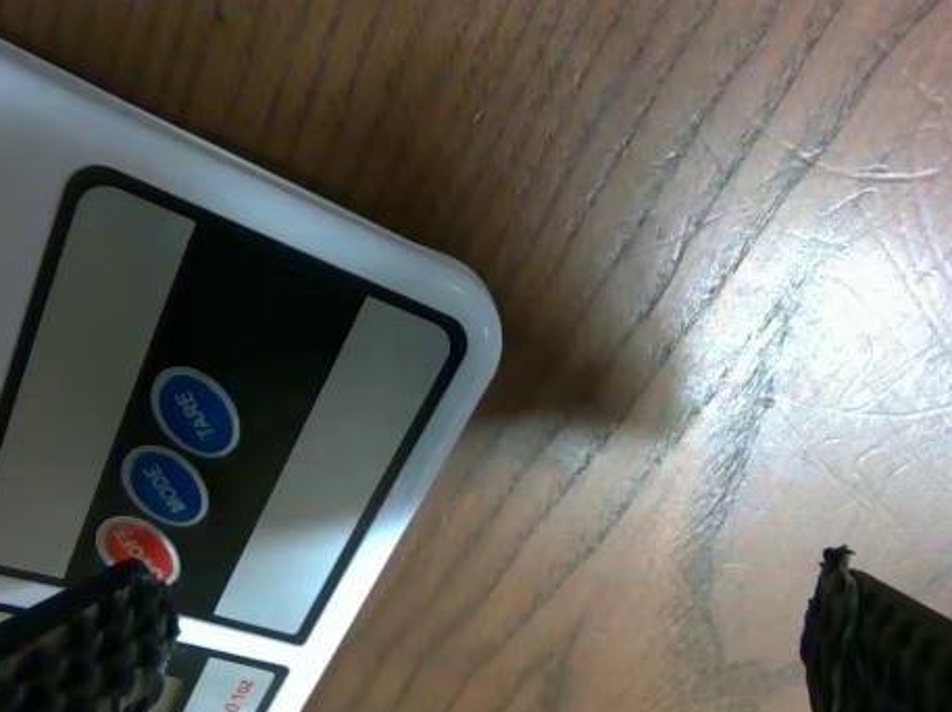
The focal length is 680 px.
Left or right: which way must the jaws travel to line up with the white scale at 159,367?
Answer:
Left
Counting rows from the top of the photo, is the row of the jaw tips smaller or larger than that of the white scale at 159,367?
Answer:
Larger
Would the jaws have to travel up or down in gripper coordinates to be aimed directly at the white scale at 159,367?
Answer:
Up
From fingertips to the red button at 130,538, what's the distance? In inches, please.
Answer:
2.3 inches
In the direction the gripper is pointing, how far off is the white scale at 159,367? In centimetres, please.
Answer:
1.4 centimetres
